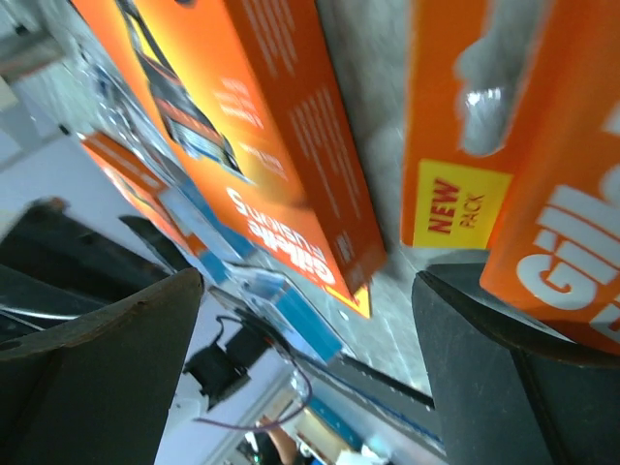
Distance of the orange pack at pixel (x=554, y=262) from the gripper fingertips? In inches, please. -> 3.8 inches
